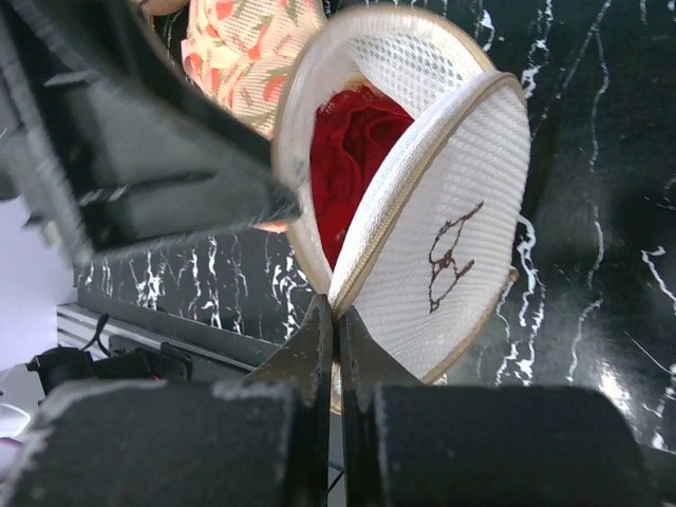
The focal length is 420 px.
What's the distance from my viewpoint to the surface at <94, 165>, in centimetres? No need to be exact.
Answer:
15 centimetres.
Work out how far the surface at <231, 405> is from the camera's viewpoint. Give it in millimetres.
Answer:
37 millimetres.
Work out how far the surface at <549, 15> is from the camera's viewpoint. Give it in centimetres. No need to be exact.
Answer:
27 centimetres.
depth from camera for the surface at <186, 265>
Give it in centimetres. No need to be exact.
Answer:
52 centimetres.
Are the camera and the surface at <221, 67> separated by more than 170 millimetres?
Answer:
Yes.
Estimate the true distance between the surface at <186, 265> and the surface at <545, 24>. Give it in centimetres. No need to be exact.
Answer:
45 centimetres.
